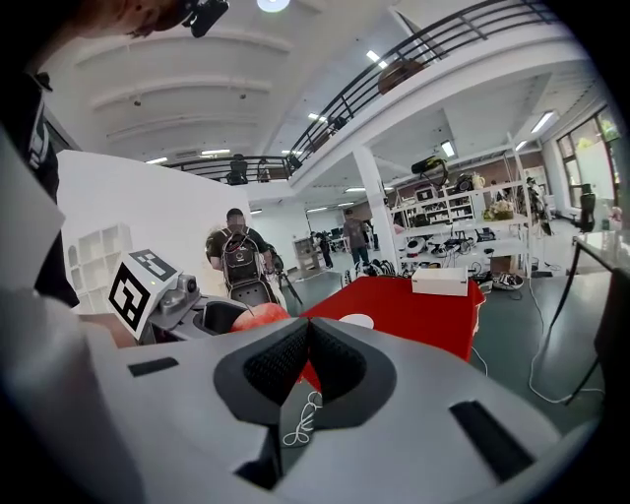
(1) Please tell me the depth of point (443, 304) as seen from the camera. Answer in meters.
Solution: 0.45
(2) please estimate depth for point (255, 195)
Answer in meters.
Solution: 3.63
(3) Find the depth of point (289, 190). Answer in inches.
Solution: 163
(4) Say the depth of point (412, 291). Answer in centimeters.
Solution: 62
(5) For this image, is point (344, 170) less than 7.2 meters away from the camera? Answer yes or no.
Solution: yes
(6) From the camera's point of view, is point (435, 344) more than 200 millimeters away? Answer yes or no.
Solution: yes
